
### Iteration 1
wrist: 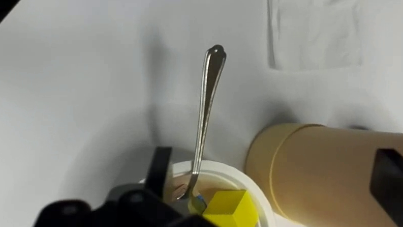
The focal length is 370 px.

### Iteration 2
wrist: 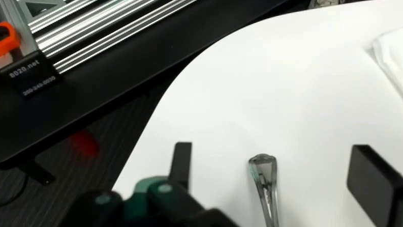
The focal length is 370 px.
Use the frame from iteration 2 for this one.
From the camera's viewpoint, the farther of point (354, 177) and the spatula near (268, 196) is the spatula near (268, 196).
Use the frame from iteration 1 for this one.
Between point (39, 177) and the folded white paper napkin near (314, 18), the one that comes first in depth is point (39, 177).
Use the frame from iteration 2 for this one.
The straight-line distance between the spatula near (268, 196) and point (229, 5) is 0.19 m.
